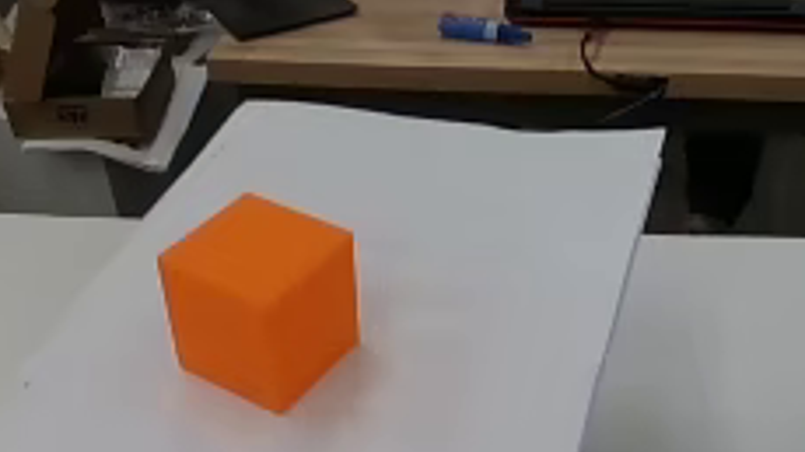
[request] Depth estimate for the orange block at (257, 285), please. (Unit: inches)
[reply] 14.0
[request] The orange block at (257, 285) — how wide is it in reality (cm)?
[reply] 8.0
